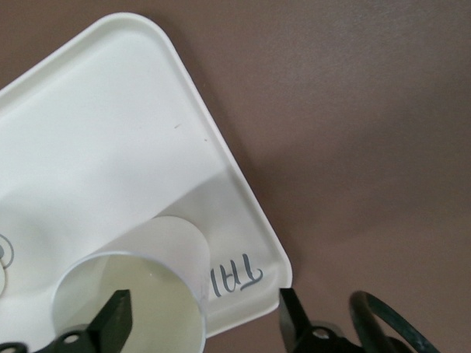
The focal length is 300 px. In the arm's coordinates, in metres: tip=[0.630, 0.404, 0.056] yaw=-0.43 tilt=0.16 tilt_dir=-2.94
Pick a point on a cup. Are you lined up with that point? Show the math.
Cup: pixel (141, 299)
Going straight down, the gripper lands at: (204, 297)
Gap right in the image ≈ -0.049 m
Gap up in the image ≈ -0.021 m
Image right, in the arm's axes = (cos(yaw), sin(yaw)) = (cos(-0.43), sin(-0.43)) = (0.909, -0.417)
Image up, in the arm's axes = (-sin(yaw), cos(yaw)) = (0.417, 0.909)
Move = gap right × image right + gap up × image up = -0.049 × (0.909, -0.417) + (-0.021) × (0.417, 0.909) = (-0.053, 0.001) m
Target = tip + move = (0.630, 0.404) + (-0.053, 0.001) = (0.577, 0.405) m
Length of the move = √((-0.053)² + 0.001²) = 0.053 m
Lined up (within 0.02 m)? 0.053 ≥ 0.02, so no
